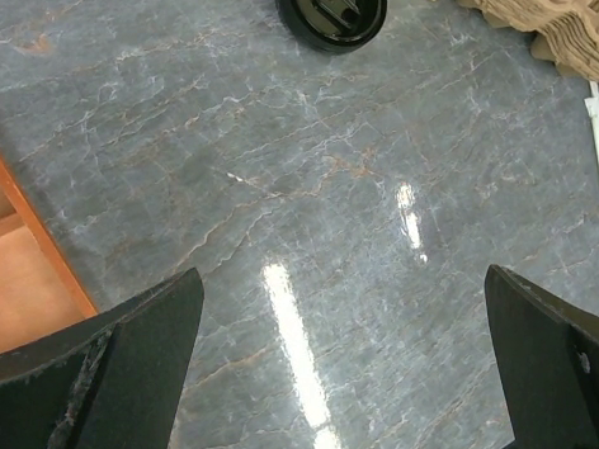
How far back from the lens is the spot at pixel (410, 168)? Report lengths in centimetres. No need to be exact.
46 cm.
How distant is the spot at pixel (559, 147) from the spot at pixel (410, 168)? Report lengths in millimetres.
203 mm.
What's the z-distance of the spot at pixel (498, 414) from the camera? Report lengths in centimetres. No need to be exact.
47 cm.
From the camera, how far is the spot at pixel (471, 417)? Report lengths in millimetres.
461 mm.
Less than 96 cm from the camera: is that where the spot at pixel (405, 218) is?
Yes.
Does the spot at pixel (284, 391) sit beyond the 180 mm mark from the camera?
Yes.
